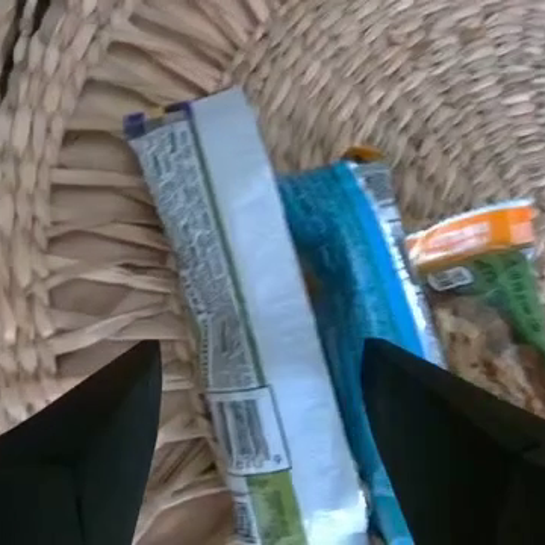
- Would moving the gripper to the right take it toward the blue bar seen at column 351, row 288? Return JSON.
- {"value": true}
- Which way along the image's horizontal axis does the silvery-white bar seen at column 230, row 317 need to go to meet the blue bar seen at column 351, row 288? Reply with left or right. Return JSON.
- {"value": "right"}
